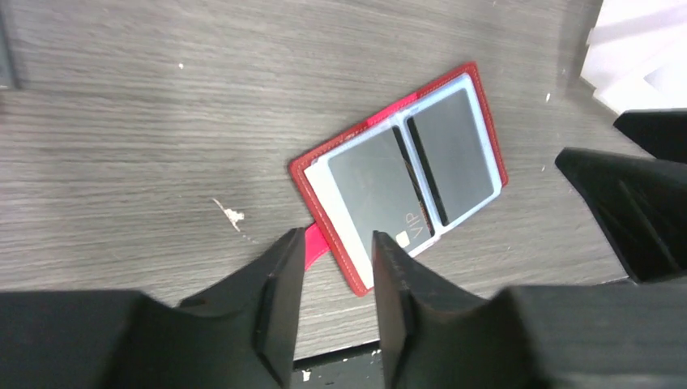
Q: With a tolerance of 0.027 meters, is the gripper pointed at the dark grey card @ x=370, y=172? Reply YES or NO.
A: NO.
Q: Say whether the arm needs to shift left or right to align with the card holder @ x=416, y=160.
A: right
Q: If we only count the gripper's forward direction, how far is the card holder @ x=416, y=160 from the fingertips (meters)?
A: 0.088
